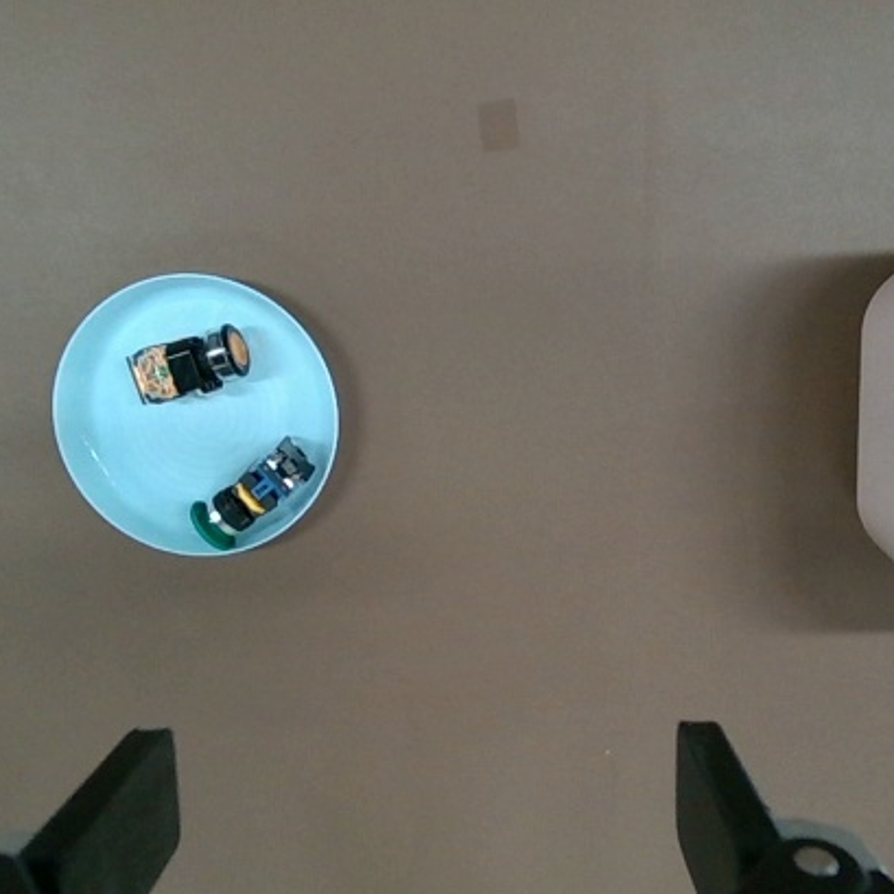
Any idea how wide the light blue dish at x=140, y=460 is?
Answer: 18.7 cm.
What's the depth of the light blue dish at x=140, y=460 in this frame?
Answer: 57.0 cm.
